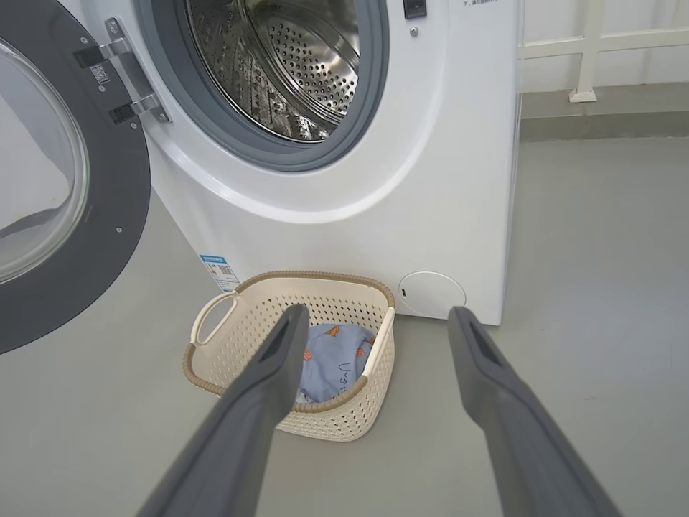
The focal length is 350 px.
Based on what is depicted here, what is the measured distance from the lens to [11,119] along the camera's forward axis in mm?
402

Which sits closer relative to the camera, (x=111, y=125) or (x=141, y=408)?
(x=111, y=125)

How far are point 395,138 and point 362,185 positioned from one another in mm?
83

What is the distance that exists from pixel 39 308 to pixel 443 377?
1.755 ft

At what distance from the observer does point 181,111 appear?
0.501m

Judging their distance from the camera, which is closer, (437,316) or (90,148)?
(90,148)

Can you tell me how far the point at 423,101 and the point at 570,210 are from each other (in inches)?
21.01

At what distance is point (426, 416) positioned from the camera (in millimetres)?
470

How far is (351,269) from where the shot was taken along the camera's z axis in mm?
567

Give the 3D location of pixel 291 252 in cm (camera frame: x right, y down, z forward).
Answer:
(-8.7, -1.0, 59.7)

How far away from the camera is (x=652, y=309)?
495 millimetres

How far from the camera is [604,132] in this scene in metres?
0.892

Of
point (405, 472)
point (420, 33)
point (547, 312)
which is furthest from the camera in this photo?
point (547, 312)

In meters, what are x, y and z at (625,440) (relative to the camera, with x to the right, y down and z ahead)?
(0.323, 0.210, 0.381)

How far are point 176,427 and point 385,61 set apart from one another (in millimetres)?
593

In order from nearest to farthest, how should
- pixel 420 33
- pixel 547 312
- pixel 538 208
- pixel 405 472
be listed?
pixel 420 33 → pixel 405 472 → pixel 547 312 → pixel 538 208

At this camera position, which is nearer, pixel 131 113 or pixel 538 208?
pixel 131 113

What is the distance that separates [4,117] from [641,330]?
33.43 inches

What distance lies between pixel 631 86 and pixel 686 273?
0.695m

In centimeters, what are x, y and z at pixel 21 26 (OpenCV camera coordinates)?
(-34.5, -24.8, 37.5)

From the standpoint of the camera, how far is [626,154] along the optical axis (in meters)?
0.825

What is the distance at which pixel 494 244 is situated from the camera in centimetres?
42.9

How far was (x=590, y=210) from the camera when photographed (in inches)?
27.72
